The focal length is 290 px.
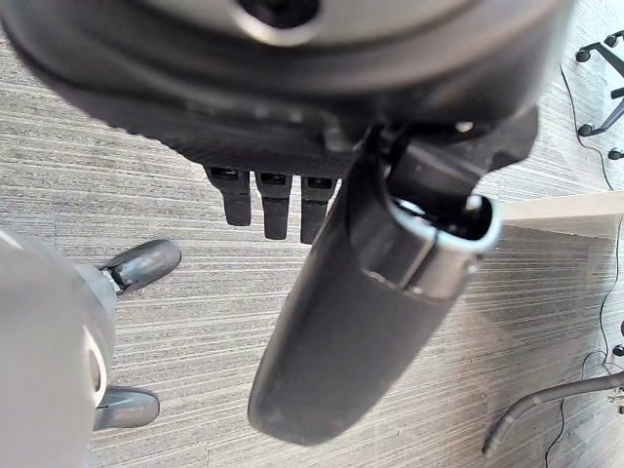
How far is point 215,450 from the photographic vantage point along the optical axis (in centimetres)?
64.2

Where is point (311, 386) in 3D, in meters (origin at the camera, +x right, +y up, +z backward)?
(-0.003, -0.033, -0.070)

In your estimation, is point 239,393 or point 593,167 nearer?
point 239,393

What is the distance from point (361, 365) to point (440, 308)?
0.83 inches

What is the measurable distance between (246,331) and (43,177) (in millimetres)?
459

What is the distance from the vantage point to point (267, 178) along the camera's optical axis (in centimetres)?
11.5

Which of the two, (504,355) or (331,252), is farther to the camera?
(504,355)

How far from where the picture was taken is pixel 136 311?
57.1 centimetres

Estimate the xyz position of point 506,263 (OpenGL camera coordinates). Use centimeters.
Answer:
(63.3, -6.3, -103.4)

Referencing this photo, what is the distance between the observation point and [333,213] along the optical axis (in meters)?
0.06

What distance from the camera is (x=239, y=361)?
0.65 meters

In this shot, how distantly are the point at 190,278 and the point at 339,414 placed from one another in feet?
1.98

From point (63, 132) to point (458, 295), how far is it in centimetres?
69.1

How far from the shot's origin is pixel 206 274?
618 mm

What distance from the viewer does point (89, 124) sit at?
0.52 m

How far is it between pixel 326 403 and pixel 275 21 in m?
0.07

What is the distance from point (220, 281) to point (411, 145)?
63.0 centimetres

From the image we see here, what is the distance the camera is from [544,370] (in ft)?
3.78

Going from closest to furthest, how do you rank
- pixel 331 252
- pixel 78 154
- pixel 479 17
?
pixel 479 17 → pixel 331 252 → pixel 78 154

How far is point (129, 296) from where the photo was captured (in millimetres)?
564

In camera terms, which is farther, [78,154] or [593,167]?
[593,167]

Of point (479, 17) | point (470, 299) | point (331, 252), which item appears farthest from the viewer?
point (470, 299)

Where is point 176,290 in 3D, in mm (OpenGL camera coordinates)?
(-299, -89, -599)
